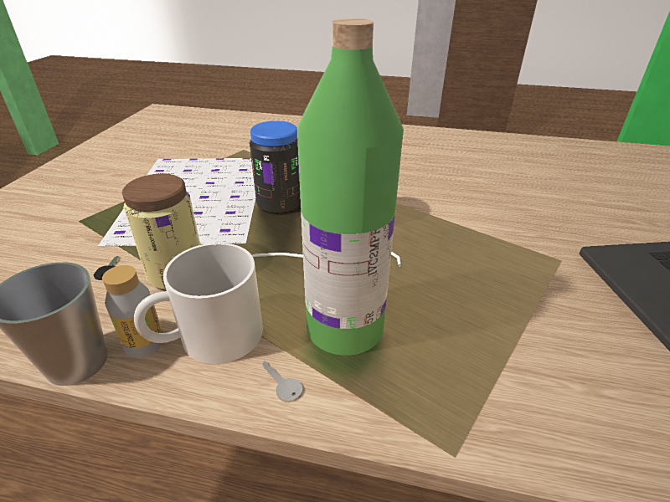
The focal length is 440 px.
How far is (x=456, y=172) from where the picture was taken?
0.82 metres

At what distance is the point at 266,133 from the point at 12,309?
1.234ft

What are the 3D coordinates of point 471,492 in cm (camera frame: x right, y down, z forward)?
(11.5, 20.4, 36.7)

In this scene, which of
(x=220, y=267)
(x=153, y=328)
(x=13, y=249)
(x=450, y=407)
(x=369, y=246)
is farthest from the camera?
(x=13, y=249)

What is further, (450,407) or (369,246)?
(450,407)

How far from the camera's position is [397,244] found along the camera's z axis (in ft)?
2.06

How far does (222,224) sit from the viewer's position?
66.9cm

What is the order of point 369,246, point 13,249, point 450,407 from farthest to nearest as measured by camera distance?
1. point 13,249
2. point 450,407
3. point 369,246

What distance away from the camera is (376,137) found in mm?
328

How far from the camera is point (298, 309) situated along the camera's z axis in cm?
51.9

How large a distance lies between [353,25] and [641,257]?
0.52 meters

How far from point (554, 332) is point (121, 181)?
2.393 feet

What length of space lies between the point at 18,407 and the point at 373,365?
1480 millimetres

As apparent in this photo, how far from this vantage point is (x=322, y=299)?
424mm

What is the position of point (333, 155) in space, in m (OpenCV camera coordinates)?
(-0.001, -0.073, 0.331)

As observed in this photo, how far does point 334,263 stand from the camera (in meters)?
0.39

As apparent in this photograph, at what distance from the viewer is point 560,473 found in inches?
14.30

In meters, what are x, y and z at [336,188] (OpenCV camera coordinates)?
(0.001, -0.050, 0.347)

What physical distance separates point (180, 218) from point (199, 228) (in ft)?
0.54

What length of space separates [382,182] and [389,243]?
73 mm

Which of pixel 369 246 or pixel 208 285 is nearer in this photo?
pixel 369 246

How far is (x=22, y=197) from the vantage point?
738 mm
